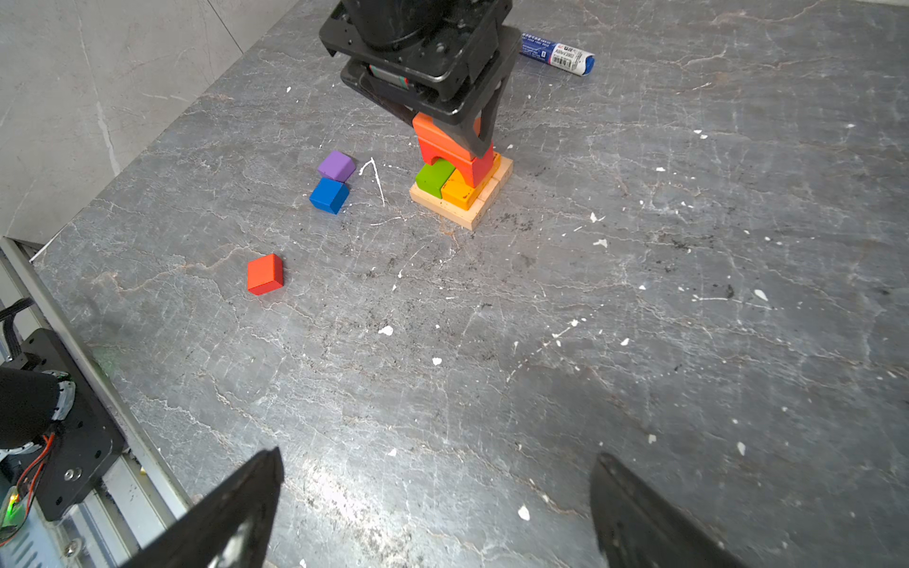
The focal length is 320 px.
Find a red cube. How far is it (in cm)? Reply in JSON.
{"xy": [265, 273], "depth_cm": 31.1}
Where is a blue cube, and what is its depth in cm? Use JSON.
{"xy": [329, 195], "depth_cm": 33.4}
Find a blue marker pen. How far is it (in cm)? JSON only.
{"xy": [555, 51], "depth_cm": 34.9}
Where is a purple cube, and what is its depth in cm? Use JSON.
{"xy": [336, 166], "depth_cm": 34.9}
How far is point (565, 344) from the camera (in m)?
0.25
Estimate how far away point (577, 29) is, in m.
0.38
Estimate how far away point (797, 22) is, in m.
0.32
